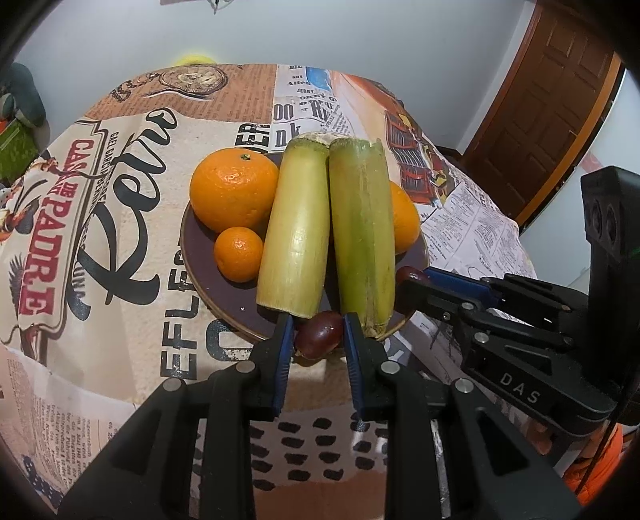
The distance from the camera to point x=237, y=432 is 2 inches.
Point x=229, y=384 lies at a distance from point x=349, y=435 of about 4 inches.
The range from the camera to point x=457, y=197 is 12 inches.
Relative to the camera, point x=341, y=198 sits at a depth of 5 inches.
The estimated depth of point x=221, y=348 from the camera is 5 inches.
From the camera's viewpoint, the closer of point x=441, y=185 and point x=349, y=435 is point x=349, y=435.
